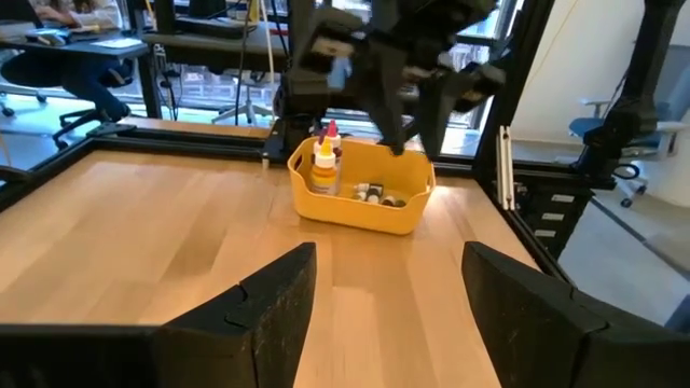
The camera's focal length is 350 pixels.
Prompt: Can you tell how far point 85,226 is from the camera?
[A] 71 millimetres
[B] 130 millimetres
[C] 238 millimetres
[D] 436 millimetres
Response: D

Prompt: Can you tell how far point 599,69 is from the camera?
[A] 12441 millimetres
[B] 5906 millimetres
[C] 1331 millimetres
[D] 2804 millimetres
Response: D

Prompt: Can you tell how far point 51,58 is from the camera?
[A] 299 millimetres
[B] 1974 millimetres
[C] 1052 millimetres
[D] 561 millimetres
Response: B

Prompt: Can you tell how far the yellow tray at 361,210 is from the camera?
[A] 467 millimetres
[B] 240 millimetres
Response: A

